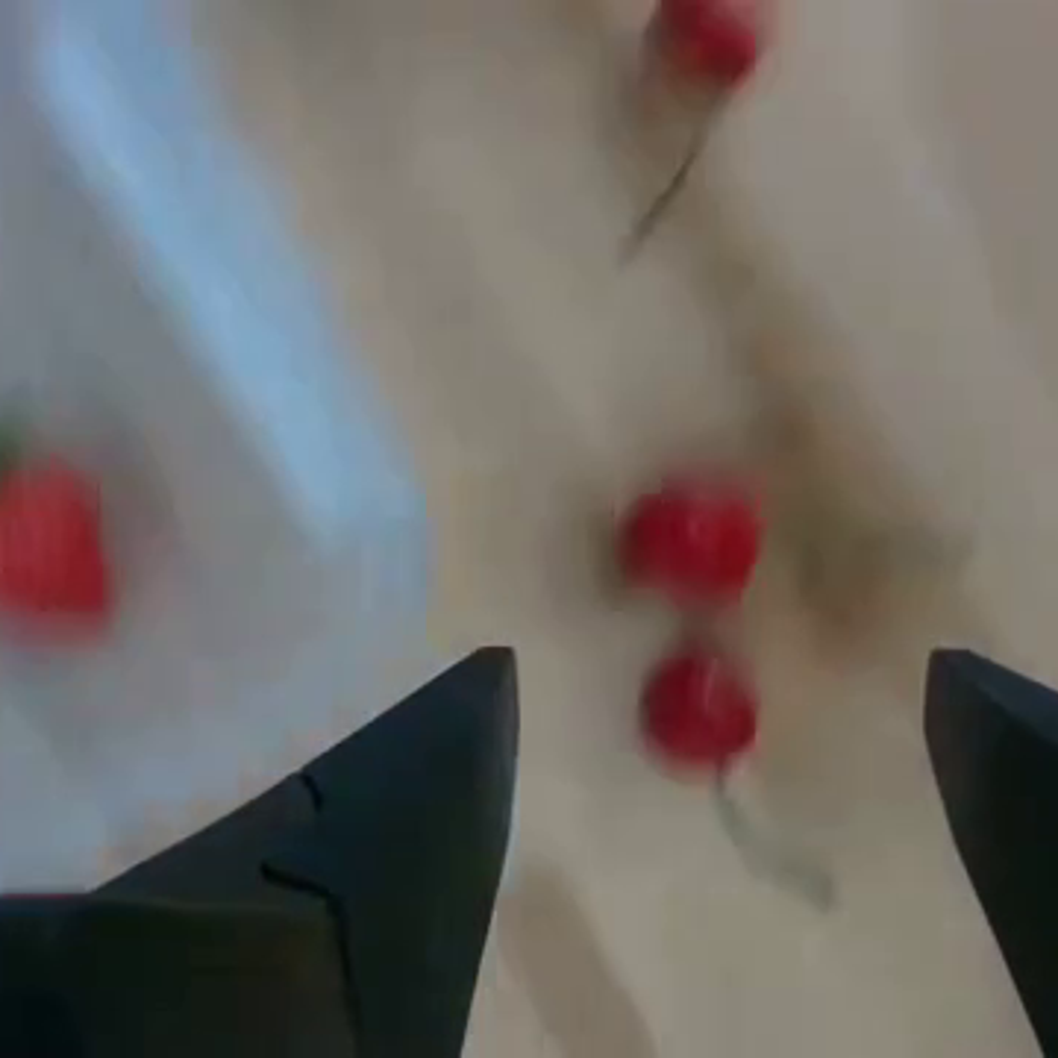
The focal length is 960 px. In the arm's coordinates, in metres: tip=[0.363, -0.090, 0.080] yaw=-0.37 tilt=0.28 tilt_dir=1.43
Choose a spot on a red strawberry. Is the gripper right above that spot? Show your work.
Red strawberry: pixel (10, 553)
Where the gripper would land: (738, 587)
Gap right in the picture ≈ -0.133 m
Gap up in the picture ≈ 0.008 m
Picture right, in the arm's axes = (cos(yaw), sin(yaw)) = (cos(-0.37), sin(-0.37)) = (0.932, -0.362)
Picture up, in the arm's axes = (-sin(yaw), cos(yaw)) = (0.362, 0.932)
Move = gap right × picture right + gap up × picture up = -0.133 × (0.932, -0.362) + 0.008 × (0.362, 0.932) = (-0.121, 0.056) m
New position = tip + move = (0.363, -0.090) + (-0.121, 0.056) = (0.242, -0.034) m
Distance to move = √((-0.121)² + 0.056²) = 0.133 m
Lined up (within 0.02 m)? 0.133 ≥ 0.02, so no
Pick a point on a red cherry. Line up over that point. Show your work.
Red cherry: pixel (697, 695)
Where the gripper would land: (738, 587)
Gap right in the picture ≈ -0.008 m
Gap up in the picture ≈ -0.020 m
Picture right, in the arm's axes = (cos(yaw), sin(yaw)) = (cos(-0.37), sin(-0.37)) = (0.932, -0.362)
Picture up, in the arm's axes = (-sin(yaw), cos(yaw)) = (0.362, 0.932)
Move = gap right × picture right + gap up × picture up = -0.008 × (0.932, -0.362) + (-0.020) × (0.362, 0.932) = (-0.015, -0.016) m
New position = tip + move = (0.363, -0.090) + (-0.015, -0.016) = (0.348, -0.106) m
Distance to move = √((-0.015)² + (-0.016)²) = 0.022 m
Lined up before moving (within 0.02 m)? 0.022 ≥ 0.02, so no
